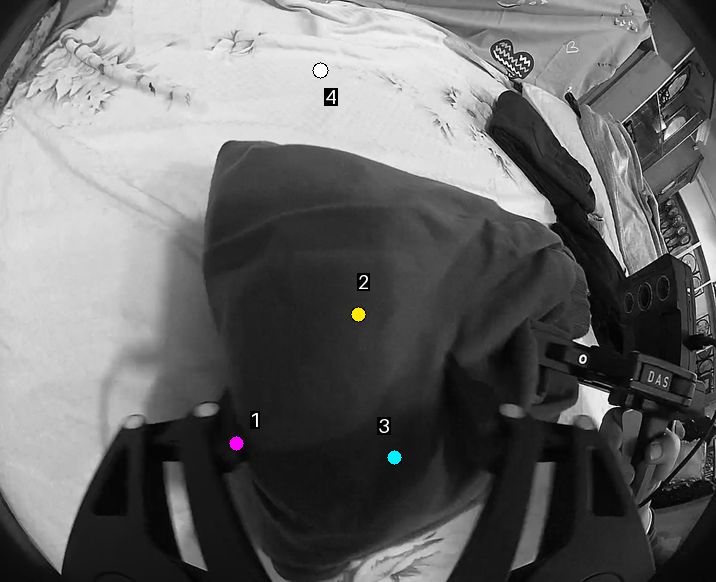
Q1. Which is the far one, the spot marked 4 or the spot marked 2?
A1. spot marked 4

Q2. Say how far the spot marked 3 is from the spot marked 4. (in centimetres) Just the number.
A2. 29.7

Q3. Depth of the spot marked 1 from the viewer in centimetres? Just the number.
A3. 6.9

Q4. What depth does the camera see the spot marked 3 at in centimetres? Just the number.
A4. 7.8

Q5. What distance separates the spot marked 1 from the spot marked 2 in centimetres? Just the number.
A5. 5.7

